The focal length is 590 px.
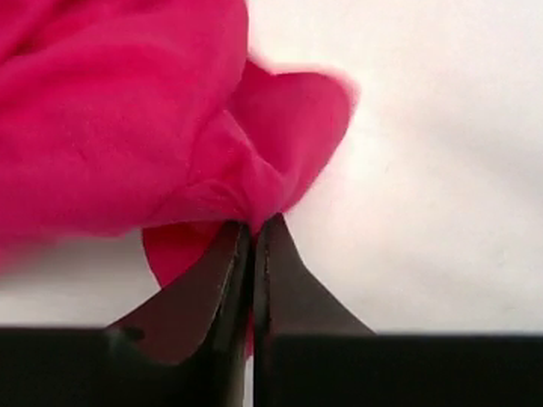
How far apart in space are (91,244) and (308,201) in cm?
10.7

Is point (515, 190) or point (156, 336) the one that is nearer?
point (156, 336)

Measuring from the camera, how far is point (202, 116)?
23.1cm

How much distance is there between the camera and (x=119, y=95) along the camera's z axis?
237 mm

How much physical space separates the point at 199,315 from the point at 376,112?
0.232 m

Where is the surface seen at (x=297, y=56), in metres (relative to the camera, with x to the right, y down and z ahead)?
(0.013, -0.074, 0.293)

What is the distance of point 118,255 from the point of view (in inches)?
11.25

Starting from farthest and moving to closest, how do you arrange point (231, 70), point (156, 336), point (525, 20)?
1. point (525, 20)
2. point (231, 70)
3. point (156, 336)

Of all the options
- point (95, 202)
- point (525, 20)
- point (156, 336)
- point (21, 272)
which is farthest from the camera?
point (525, 20)

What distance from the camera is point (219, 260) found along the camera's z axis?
0.359ft

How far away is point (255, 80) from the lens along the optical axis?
279 millimetres

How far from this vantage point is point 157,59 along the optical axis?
24.2 centimetres

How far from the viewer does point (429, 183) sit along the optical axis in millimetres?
303

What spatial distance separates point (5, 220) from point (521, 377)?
9.51 inches

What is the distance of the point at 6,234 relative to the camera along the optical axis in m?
0.252

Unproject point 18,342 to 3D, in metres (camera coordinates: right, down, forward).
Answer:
(-0.014, 0.008, 0.035)

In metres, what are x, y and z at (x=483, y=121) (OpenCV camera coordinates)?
(0.111, -0.043, 0.305)

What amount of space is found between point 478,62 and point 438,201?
76 mm

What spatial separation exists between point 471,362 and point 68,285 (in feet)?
0.905

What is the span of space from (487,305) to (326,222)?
96 millimetres

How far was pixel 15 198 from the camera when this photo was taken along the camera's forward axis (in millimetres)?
235

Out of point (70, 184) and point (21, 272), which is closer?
point (70, 184)

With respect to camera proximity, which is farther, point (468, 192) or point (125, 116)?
point (468, 192)
